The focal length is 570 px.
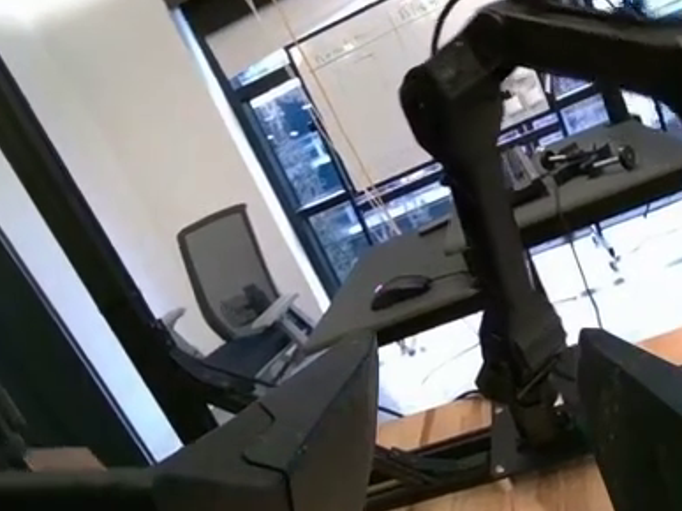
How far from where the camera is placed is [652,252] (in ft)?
9.355

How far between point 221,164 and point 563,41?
342.6cm

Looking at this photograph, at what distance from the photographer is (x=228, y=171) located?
11.983 ft

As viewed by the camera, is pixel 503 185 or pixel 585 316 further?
pixel 585 316

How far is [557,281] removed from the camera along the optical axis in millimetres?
3063

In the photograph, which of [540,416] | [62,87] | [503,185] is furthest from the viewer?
[62,87]

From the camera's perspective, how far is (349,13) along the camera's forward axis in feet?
10.478

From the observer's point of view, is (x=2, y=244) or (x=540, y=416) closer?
(x=540, y=416)

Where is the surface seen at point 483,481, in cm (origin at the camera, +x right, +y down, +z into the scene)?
(15.4, 24.3, 59.5)

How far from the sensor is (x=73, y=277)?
9.131 ft

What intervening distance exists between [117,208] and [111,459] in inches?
55.81

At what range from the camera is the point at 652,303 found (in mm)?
2381

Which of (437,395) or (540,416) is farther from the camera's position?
(437,395)

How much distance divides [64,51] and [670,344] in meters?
3.621

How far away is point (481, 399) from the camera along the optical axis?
2.454 ft

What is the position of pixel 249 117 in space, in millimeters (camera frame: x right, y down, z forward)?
(-561, -879, 3746)

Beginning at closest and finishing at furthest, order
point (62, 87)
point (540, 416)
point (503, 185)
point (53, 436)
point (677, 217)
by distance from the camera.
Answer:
point (503, 185) → point (540, 416) → point (53, 436) → point (677, 217) → point (62, 87)

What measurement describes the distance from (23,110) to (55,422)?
84.26 inches

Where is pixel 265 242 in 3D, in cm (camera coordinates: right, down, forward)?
(-45.2, -8.3, 368.0)

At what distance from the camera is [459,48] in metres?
0.419

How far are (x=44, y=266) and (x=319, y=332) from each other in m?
1.937

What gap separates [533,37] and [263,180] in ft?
11.358

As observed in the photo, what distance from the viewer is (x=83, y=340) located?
268.2 centimetres
